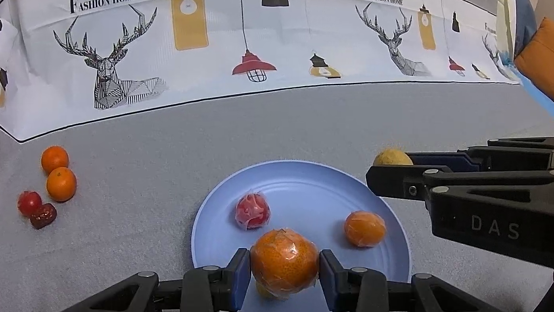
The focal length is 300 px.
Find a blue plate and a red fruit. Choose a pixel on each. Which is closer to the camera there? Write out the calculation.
Blue plate: pixel (311, 199), depth ≈ 30.9 cm
Red fruit: pixel (252, 210), depth ≈ 26.7 cm
Comparison: 26.7 < 30.9
Closer to the camera: red fruit
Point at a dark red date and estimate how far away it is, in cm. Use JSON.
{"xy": [45, 213], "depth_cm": 22.7}
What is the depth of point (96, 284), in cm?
21.1
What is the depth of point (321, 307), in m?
0.23
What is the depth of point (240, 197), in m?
0.29
